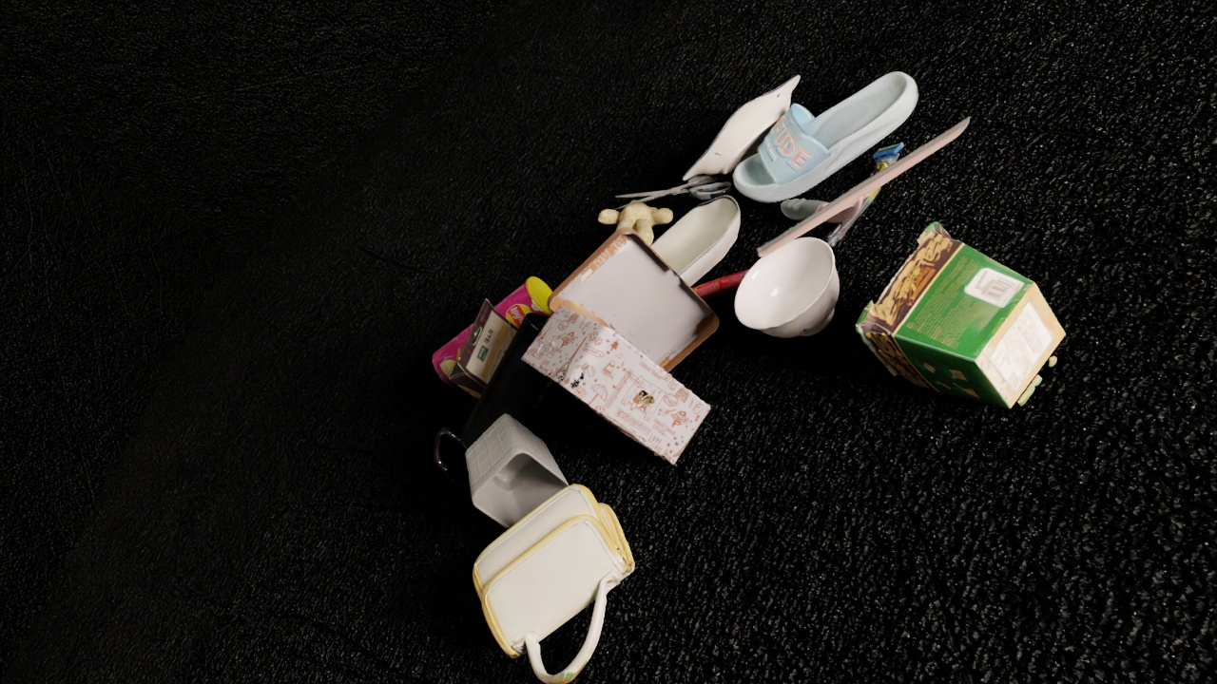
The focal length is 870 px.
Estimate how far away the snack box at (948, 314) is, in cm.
71.7
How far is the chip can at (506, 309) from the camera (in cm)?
134.1
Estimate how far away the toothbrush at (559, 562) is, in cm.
96.8
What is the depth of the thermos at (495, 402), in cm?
112.7
